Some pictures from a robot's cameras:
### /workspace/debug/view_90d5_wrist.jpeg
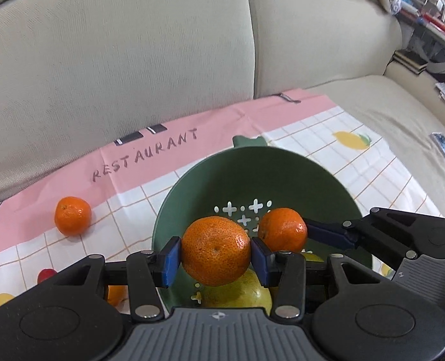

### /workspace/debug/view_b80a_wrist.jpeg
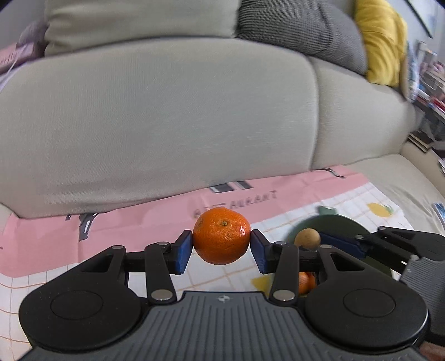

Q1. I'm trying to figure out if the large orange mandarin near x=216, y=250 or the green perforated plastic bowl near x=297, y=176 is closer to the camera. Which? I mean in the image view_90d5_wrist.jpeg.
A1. The large orange mandarin.

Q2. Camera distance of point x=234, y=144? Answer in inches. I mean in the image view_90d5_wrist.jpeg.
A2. 9 in.

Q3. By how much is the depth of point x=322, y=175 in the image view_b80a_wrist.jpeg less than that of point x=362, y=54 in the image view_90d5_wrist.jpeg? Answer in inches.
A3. 6 in.

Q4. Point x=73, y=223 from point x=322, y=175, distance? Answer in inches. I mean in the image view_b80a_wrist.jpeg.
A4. 22 in.

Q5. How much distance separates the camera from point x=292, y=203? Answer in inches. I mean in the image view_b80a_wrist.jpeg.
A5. 15 in.

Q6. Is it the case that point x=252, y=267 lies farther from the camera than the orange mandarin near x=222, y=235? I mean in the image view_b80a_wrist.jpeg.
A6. Yes.

